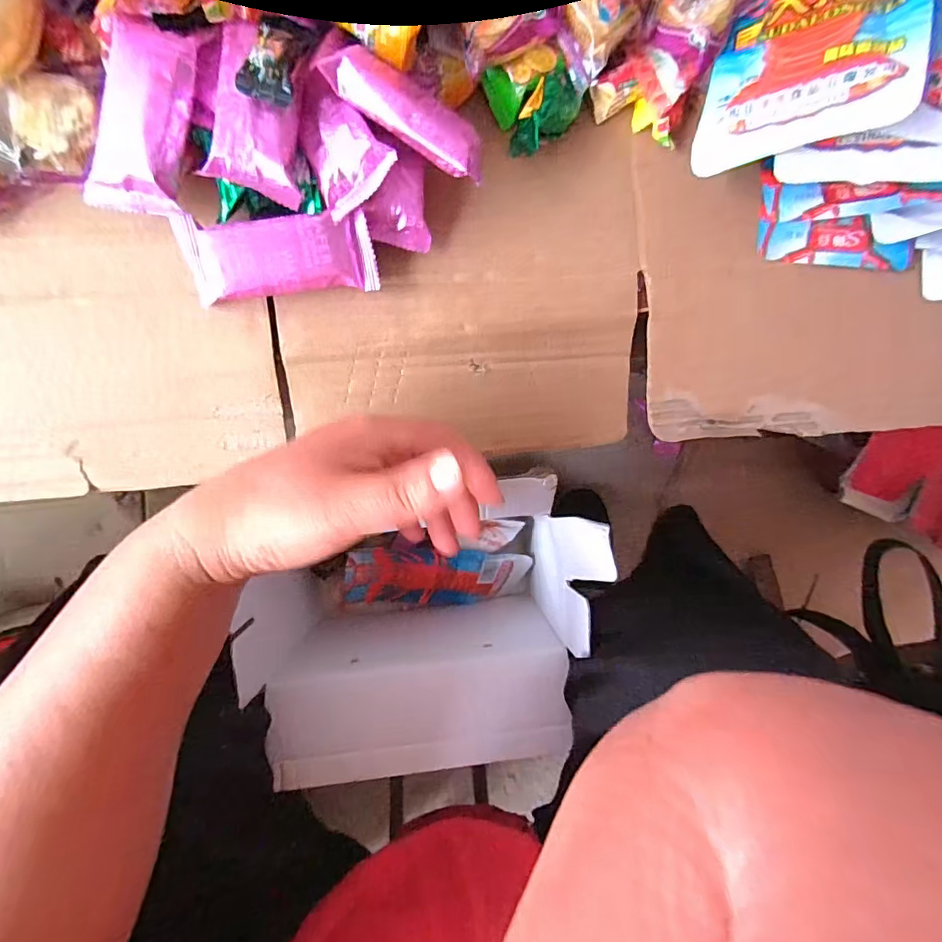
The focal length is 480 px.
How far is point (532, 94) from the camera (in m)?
0.27
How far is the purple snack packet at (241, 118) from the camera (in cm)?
23.5
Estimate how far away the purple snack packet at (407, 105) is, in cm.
24.2
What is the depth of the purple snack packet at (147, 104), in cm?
23.6
